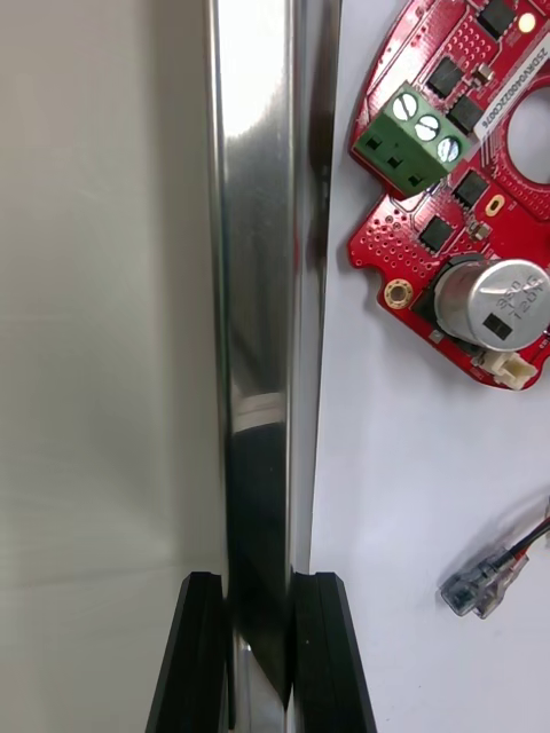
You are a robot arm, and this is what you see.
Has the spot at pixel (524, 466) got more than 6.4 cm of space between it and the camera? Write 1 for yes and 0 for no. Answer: 1
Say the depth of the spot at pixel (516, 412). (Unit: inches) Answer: Around 4.8 in.
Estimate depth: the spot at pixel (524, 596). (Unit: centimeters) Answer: Somewhere near 14.8 cm.
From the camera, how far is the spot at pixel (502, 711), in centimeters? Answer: Maybe 16.5 cm.
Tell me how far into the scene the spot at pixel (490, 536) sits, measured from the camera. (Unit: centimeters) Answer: Around 13.5 cm.
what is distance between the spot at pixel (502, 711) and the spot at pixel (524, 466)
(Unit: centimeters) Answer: Roughly 10.5 cm.
